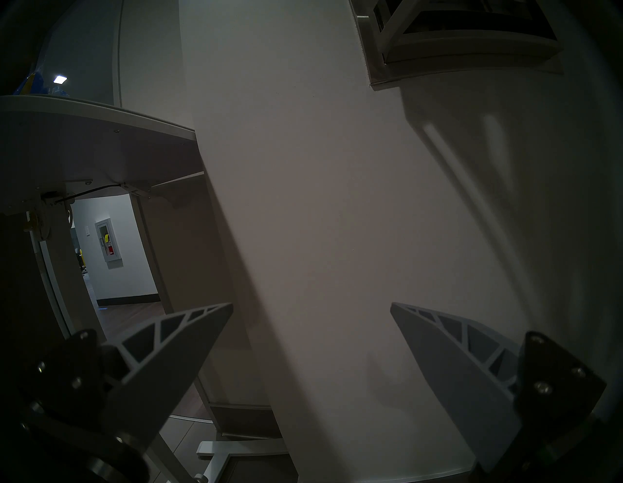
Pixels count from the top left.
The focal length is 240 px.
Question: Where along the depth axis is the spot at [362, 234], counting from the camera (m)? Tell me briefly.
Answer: The spot at [362, 234] is at a depth of 0.356 m.

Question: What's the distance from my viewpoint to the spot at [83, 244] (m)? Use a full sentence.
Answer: The z-distance from the camera to the spot at [83, 244] is 2.804 m.

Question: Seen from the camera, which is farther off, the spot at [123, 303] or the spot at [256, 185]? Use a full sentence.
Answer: Out of the spot at [123, 303] and the spot at [256, 185], the one further from the camera is the spot at [123, 303].

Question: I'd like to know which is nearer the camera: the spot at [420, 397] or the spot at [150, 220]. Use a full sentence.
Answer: Of the spot at [420, 397] and the spot at [150, 220], the camera is closer to the spot at [420, 397].

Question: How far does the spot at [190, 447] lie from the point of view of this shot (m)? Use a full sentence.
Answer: In camera coordinates, the spot at [190, 447] has a depth of 0.807 m.

